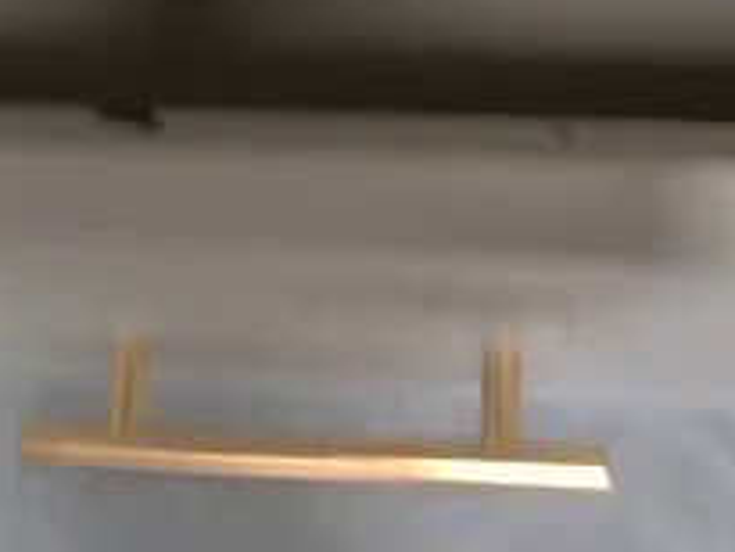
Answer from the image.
For pixel 367,521 and pixel 69,34, whose distance to the camera is larger?
Options: pixel 367,521 | pixel 69,34
Answer: pixel 367,521
What is the depth value of pixel 252,521?
Options: 1004 mm | 648 mm
Answer: 648 mm
quick q: pixel 718,5 under 600 mm from the cam?
Options: Yes | No
Answer: Yes
Compute the depth of pixel 704,87 in camera coordinates.
Options: 167 mm | 366 mm | 76 mm
Answer: 366 mm
